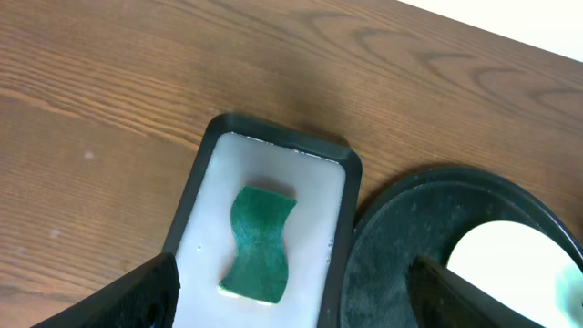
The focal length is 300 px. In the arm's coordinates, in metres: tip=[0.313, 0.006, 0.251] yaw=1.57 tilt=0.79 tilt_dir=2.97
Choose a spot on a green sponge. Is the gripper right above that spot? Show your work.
Green sponge: at (256, 279)
Spot straight below the gripper: (253, 264)
Offset right in the picture ≈ 0.004 m
Offset up in the picture ≈ -0.015 m
Picture right, in the arm's axes = (cos(yaw), sin(yaw)) = (cos(1.57), sin(1.57)) = (0.001, 1.000)
Picture up, in the arm's axes = (-sin(yaw), cos(yaw)) = (-1.000, 0.001)
Move = offset right · picture right + offset up · picture up = 0.004 · (0.001, 1.000) + (-0.015) · (-1.000, 0.001) = (0.015, 0.004) m
Target = tip + move = (0.313, 0.006) + (0.015, 0.004) = (0.328, 0.010) m
Distance to move = √(0.015² + 0.004²) = 0.016 m
Lined up (within 0.02 m)? 0.016 < 0.02, so yes
